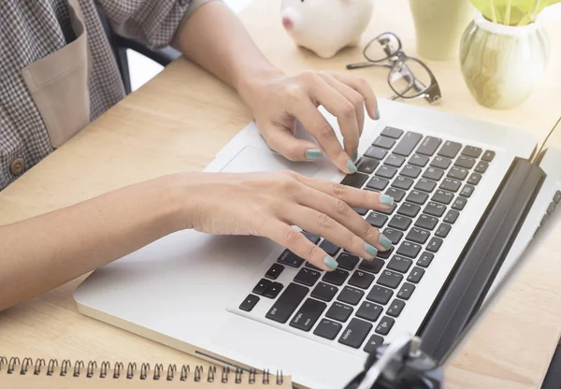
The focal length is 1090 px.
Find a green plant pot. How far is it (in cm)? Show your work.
Position in the image: (502, 62)
Endpoints: (471, 92), (540, 25)
Apparent span = √((540 - 471)² + (92 - 25)²) = 96 px
Real span ≈ 10.2 cm
Depth = focal length × real span / apparent span = 1090 × 10.2 / 96 = 115.8 cm
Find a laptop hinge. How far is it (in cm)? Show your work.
Position in the image: (481, 259)
Endpoints: (429, 354), (532, 165)
Apparent span = √((532 - 429)² + (354 - 165)²) = 215 px
Real span ≈ 18.9 cm
Depth = focal length × real span / apparent span = 1090 × 18.9 / 215 = 95.8 cm
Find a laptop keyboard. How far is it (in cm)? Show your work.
Position in the image: (407, 225)
Endpoints: (303, 329), (463, 144)
Apparent span = √((463 - 303)² + (329 - 144)²) = 245 px
Real span ≈ 21.9 cm
Depth = focal length × real span / apparent span = 1090 × 21.9 / 245 = 97.4 cm
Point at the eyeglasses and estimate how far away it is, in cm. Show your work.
Position in the image: (400, 69)
Endpoints: (367, 44), (439, 100)
Apparent span = √((439 - 367)² + (100 - 44)²) = 91 px
Real span ≈ 10.5 cm
Depth = focal length × real span / apparent span = 1090 × 10.5 / 91 = 125.8 cm
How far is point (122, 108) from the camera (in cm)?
122.0
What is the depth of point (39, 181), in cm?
111.0
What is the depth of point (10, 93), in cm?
115.7
